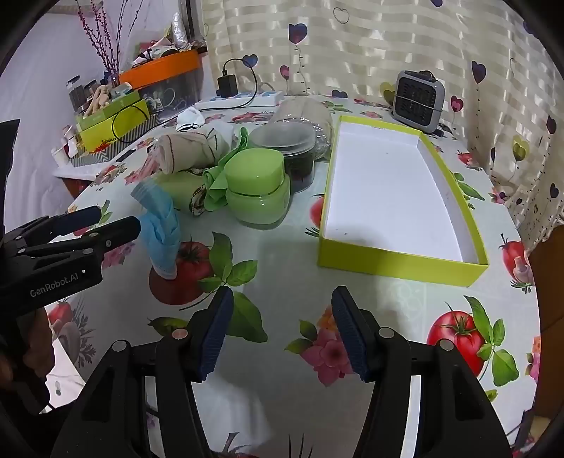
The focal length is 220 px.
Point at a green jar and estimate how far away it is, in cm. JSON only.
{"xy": [257, 194], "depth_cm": 16.7}
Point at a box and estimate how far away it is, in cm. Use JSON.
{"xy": [396, 217], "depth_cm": 19.8}
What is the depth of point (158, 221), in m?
0.143
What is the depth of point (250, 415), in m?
0.100
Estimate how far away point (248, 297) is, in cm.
15.7
